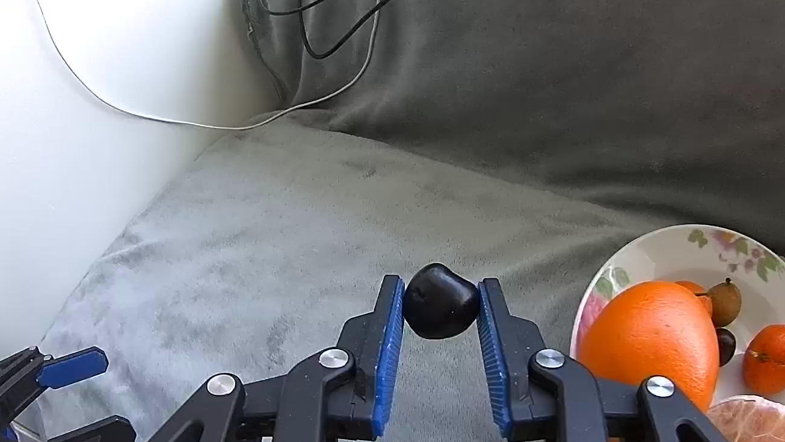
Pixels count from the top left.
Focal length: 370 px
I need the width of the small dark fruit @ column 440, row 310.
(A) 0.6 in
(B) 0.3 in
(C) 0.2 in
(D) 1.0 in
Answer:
D
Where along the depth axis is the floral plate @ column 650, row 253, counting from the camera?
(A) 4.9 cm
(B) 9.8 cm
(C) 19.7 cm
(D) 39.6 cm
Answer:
C
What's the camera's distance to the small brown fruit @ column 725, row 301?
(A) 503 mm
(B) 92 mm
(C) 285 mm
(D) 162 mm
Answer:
D
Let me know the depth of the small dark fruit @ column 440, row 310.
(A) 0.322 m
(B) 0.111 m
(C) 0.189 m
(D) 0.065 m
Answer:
B
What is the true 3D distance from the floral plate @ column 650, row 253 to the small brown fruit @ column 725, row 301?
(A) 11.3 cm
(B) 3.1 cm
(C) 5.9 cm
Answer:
C
